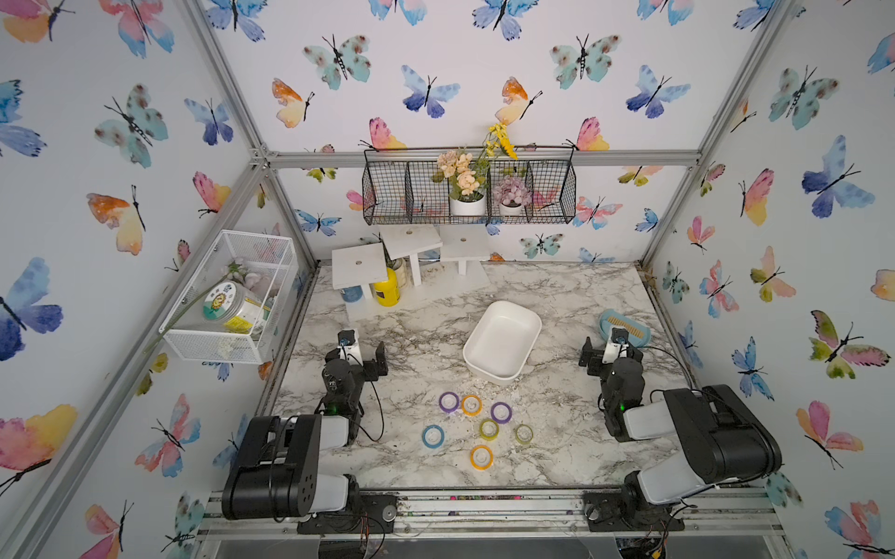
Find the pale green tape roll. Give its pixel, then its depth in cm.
(524, 432), 86.4 cm
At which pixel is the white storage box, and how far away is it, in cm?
(501, 344), 102.2 cm
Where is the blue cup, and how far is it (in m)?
(354, 294), 1.077 m
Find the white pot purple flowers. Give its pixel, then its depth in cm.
(512, 193), 88.9 cm
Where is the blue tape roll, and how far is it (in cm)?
(424, 441), 85.0 cm
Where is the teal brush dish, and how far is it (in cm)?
(638, 334), 103.9 cm
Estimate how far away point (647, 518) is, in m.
0.688
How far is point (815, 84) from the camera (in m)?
0.662
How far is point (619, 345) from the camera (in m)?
0.777
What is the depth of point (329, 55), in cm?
78.7
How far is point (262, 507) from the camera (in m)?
0.420
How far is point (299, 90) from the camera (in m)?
0.842
